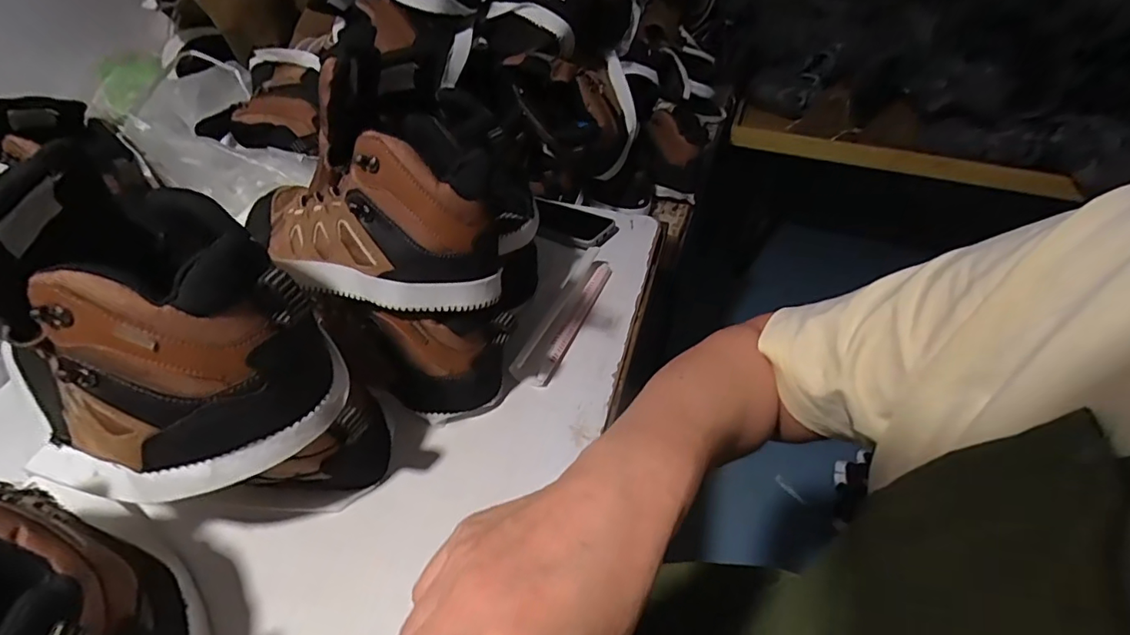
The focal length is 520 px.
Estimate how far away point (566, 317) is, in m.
0.591
